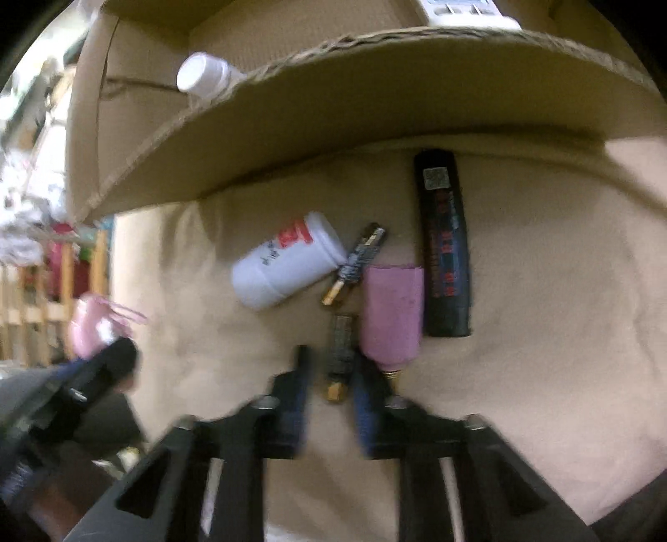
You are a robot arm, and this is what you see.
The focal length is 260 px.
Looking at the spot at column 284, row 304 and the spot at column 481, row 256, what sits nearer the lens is the spot at column 481, row 256.
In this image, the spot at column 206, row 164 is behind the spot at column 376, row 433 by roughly 2.1 cm.
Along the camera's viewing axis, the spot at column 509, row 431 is 8.7 cm out.
